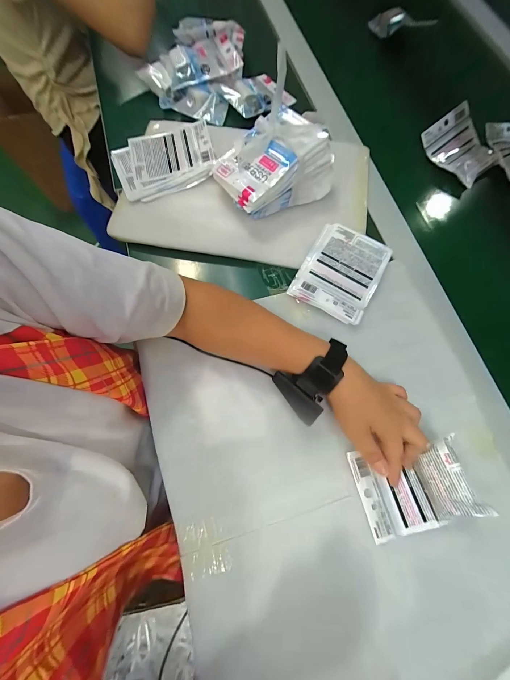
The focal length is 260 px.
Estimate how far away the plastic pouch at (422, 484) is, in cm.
29.1
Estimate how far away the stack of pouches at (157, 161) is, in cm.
43.8
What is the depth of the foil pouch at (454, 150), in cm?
45.8
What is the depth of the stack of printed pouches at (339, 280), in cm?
38.6
